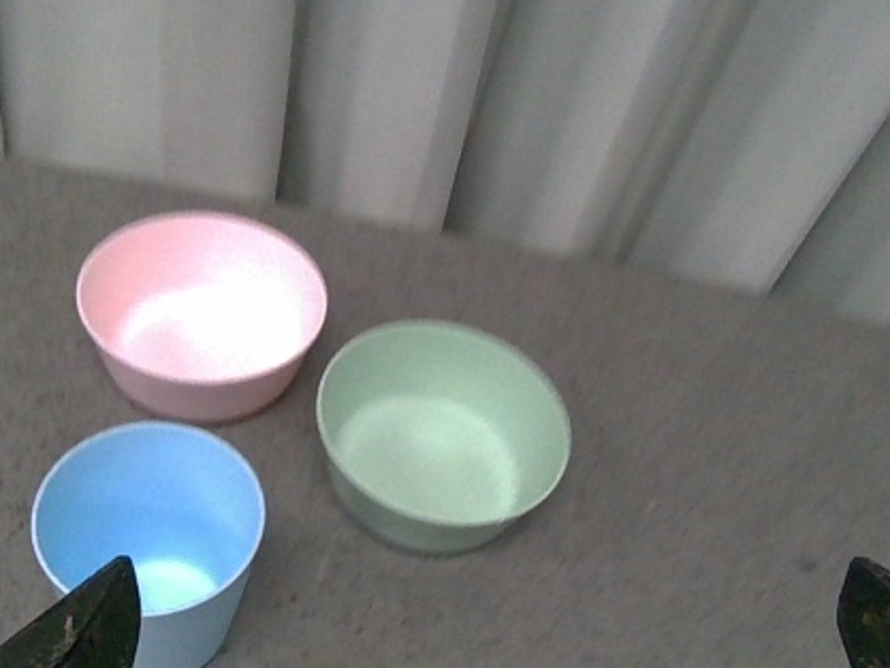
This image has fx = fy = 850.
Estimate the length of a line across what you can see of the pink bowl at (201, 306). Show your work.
Real span ≈ 11.6 cm
Edges: (82, 316), (325, 316)
Apparent span = 325 - 82 = 243 px
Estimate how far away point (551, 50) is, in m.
0.505
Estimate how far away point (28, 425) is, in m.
0.397
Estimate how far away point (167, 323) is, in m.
0.452
